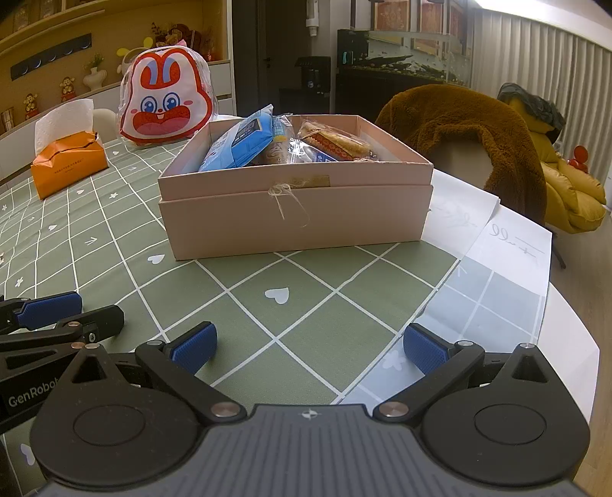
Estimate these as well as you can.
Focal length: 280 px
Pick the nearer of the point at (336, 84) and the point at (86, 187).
the point at (86, 187)
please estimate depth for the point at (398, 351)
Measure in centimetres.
about 14.7 cm
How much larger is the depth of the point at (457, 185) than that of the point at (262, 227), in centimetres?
about 11.8 cm
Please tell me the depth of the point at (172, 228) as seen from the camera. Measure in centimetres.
about 18.9 cm
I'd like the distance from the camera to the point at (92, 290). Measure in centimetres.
about 17.8 cm
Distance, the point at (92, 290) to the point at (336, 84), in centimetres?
about 242.2 cm
